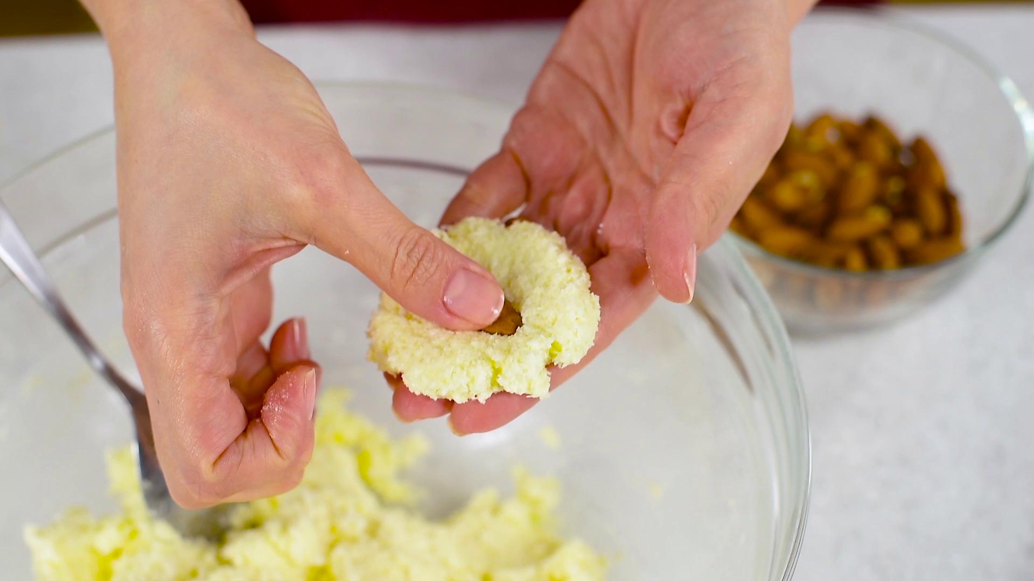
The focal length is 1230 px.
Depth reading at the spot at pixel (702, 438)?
I'd estimate 0.37 metres.
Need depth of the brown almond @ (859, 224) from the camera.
Roughly 0.42 metres.
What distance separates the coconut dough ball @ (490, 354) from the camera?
Estimated at 0.31 metres.
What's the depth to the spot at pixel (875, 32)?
The spot at pixel (875, 32) sits about 0.48 metres away.
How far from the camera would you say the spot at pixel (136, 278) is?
I'd estimate 0.30 metres.
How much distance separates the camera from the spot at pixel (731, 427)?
0.37 metres, roughly.
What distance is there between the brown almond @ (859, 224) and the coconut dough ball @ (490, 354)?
Roughly 0.17 metres.
